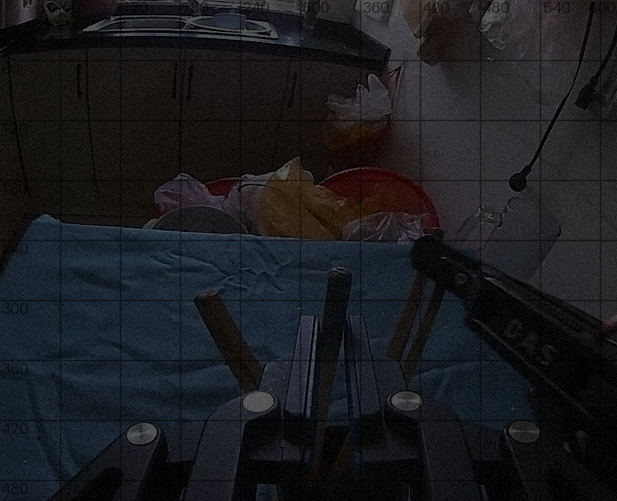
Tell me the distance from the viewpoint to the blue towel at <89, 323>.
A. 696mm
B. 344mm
B
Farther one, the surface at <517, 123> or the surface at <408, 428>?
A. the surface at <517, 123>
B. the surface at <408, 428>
A
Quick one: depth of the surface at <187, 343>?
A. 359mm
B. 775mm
A
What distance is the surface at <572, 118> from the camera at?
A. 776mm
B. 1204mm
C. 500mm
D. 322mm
C
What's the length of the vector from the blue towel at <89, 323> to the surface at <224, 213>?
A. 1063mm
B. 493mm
B
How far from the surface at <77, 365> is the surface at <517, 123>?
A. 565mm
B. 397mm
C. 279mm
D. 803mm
D
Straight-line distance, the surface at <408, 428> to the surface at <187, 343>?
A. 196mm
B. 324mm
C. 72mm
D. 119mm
B
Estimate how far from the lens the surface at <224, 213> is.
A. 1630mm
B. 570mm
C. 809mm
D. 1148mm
C
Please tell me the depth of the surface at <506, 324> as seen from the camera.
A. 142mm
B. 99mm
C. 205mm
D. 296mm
B
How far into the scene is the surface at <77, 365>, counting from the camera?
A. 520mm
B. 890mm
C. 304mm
C
